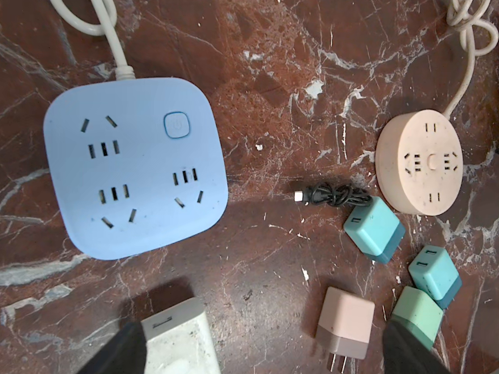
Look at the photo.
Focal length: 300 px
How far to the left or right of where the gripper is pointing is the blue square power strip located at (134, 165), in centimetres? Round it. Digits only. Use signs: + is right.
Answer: -8
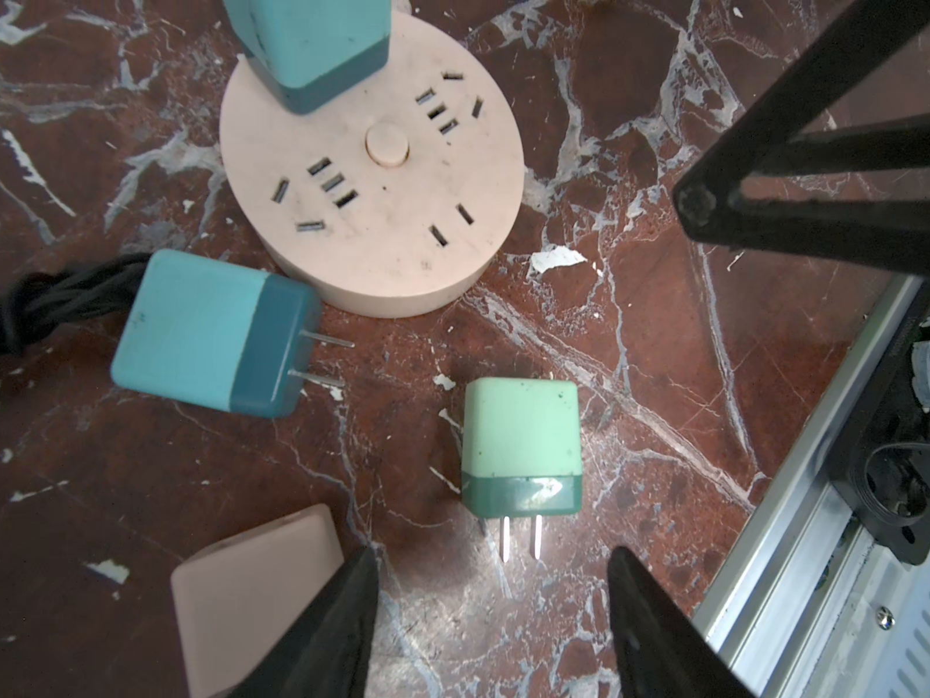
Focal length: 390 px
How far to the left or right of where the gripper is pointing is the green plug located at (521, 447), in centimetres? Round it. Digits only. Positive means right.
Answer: +1
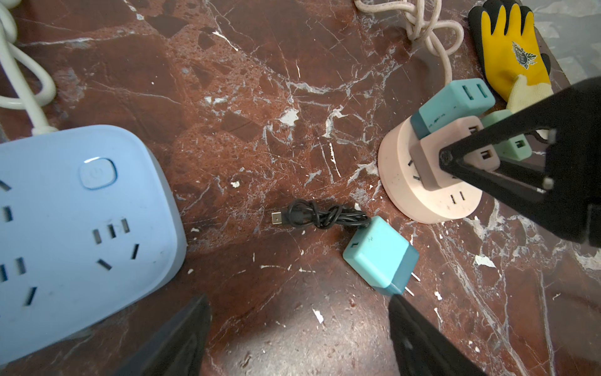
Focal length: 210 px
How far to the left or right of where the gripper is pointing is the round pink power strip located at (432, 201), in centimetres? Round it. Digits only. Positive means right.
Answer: +12
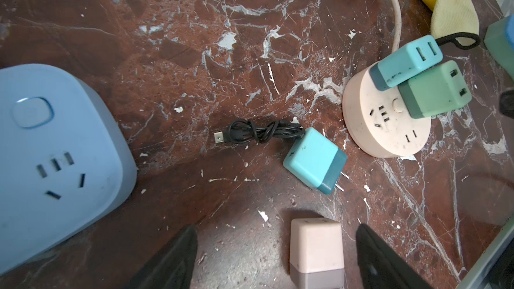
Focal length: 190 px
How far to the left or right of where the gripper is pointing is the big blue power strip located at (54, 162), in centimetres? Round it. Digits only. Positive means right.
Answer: -13
